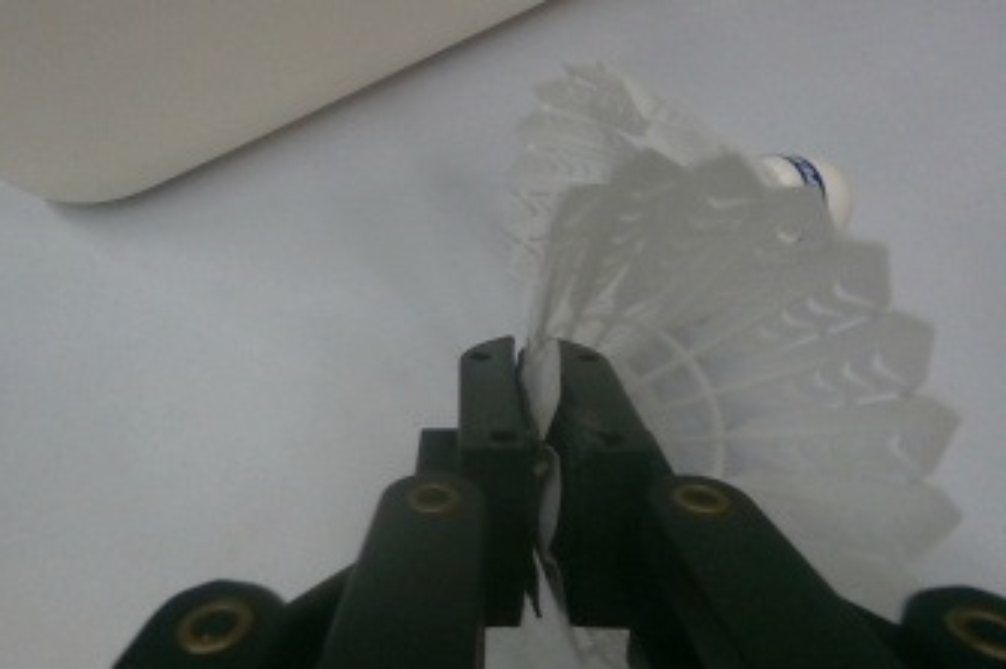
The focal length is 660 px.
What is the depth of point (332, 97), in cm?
18.3
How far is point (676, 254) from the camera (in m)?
0.143
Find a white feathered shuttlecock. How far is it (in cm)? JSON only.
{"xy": [706, 278], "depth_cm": 14.6}
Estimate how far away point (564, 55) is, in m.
0.204
